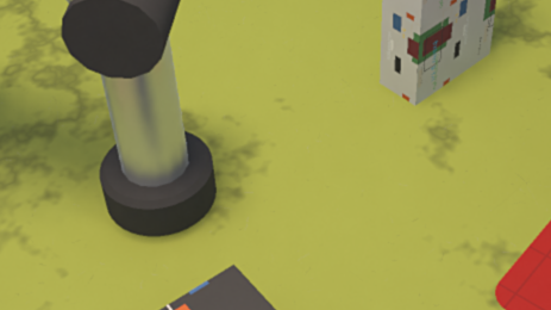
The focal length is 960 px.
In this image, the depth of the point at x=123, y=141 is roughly 60.2 centimetres.
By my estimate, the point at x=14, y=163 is 69.6 centimetres from the camera.
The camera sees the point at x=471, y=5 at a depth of 69.8 centimetres.
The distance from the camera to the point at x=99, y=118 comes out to 72.6 centimetres.
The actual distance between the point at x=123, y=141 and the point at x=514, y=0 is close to 38.3 centimetres.
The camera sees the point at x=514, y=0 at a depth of 80.6 centimetres.
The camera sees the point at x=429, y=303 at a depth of 59.1 centimetres.
